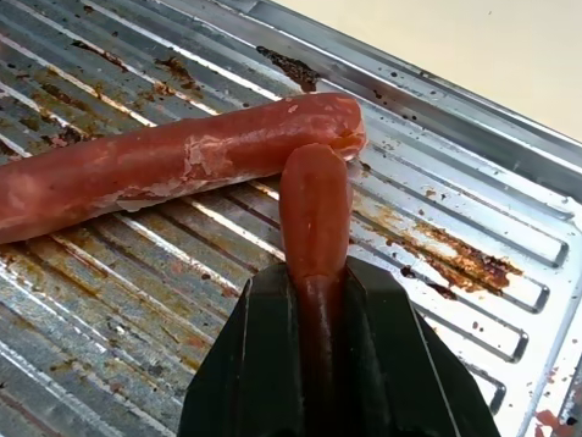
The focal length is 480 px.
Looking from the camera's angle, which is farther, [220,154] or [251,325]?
[220,154]

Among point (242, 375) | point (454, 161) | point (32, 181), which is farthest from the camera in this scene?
point (454, 161)

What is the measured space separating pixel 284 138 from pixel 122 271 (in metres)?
0.05

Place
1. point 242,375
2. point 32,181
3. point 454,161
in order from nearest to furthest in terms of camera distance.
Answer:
point 242,375
point 32,181
point 454,161

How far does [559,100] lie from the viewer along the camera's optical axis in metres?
0.14

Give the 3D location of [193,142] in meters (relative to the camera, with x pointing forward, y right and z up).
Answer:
(0.106, -0.021, 0.017)

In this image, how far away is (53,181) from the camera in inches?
4.00

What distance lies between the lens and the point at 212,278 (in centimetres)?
10.8

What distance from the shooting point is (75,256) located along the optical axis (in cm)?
10.9

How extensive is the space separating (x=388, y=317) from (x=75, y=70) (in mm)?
112

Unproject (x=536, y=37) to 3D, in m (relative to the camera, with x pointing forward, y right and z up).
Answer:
(0.149, 0.075, 0.056)

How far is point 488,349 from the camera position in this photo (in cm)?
10.2

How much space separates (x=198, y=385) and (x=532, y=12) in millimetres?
153

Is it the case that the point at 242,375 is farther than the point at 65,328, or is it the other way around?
the point at 65,328

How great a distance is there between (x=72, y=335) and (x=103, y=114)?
0.06 m

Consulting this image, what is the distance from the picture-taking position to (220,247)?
0.365 ft

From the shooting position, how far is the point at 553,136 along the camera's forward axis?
0.397 feet

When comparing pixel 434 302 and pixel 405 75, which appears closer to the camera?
pixel 434 302

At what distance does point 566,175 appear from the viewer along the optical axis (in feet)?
0.39

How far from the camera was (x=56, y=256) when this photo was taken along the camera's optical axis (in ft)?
0.36

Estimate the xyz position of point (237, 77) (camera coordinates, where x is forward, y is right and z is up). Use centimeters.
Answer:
(13.4, -1.5, 3.9)

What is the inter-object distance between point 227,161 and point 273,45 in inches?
1.91
